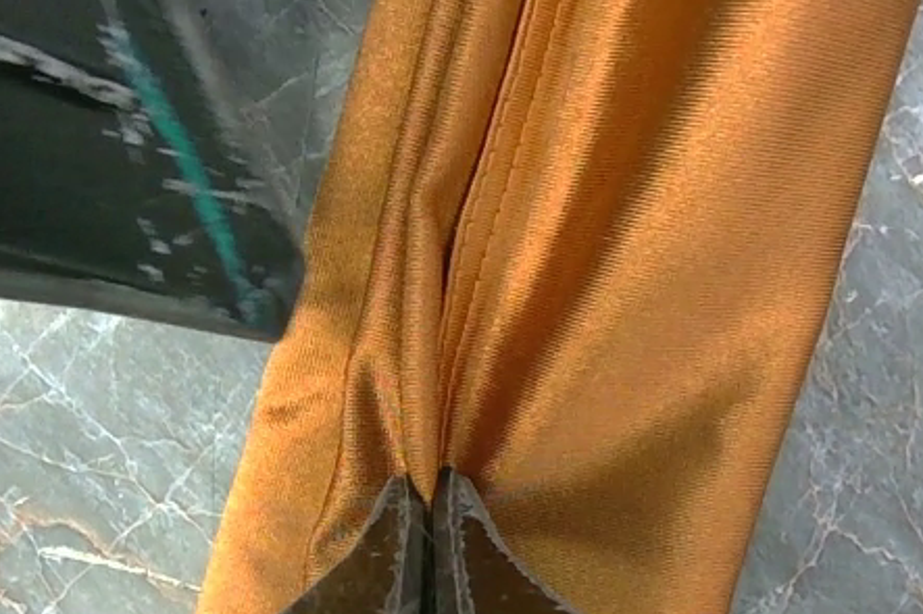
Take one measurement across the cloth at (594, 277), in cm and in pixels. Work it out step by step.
Real size: about 8.6 cm
Endpoints: (316, 201), (812, 338)
Size in the image = sqrt((812 - 316)^2 + (338 - 201)^2) = 515 px
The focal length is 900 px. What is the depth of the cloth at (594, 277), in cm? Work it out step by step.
Depth = focal length * real size / size in the image = 900 * 8.6 / 515 = 15.0 cm
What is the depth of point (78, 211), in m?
0.099
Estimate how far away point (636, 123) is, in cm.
14.4
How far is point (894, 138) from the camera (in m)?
0.152
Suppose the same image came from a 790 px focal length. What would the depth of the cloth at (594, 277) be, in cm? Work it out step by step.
Depth = focal length * real size / size in the image = 790 * 8.6 / 515 = 13.2 cm
